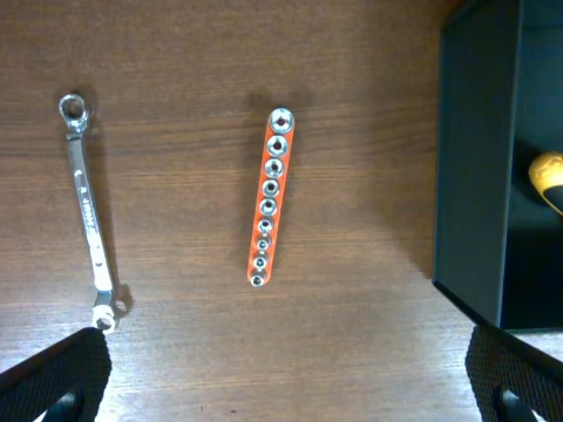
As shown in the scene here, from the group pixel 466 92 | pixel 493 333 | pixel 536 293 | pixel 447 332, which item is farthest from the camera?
pixel 447 332

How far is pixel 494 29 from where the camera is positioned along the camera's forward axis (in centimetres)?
19.5

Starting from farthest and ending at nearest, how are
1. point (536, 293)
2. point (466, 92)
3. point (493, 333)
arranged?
point (536, 293), point (466, 92), point (493, 333)

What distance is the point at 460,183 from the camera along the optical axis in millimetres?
230

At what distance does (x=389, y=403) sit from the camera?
293mm

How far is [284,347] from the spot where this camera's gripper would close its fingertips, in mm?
203

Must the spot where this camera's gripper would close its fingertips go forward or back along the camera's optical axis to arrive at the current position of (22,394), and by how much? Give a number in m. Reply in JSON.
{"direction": "back", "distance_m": 0.028}

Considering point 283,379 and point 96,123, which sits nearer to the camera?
point 96,123

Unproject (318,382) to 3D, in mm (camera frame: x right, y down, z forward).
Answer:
(28, 132, 290)

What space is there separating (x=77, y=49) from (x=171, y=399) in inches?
10.27

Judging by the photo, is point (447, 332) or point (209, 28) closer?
point (209, 28)

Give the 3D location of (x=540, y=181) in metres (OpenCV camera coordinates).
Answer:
(0.168, -0.019, 0.242)

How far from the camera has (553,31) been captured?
0.247m

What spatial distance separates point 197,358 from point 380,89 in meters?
0.236

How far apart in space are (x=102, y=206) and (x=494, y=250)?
250 millimetres

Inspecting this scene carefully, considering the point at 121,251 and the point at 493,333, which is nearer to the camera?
the point at 493,333

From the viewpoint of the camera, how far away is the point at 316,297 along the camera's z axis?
0.280 meters

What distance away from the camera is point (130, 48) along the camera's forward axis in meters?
0.255

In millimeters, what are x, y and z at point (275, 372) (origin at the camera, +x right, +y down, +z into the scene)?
(-5, 123, 289)

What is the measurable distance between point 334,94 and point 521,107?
128 mm

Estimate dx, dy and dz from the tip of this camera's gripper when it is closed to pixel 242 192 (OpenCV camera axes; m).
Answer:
(-0.029, -0.047, 0.173)

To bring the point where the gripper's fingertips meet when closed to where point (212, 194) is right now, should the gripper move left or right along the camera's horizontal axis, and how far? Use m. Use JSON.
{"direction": "left", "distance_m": 0.049}

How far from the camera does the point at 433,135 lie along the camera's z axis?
0.261 metres

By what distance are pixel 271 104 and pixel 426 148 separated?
0.111 m

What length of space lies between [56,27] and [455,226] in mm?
290

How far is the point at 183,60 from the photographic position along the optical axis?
10.06 inches

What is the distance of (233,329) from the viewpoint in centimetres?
28.4
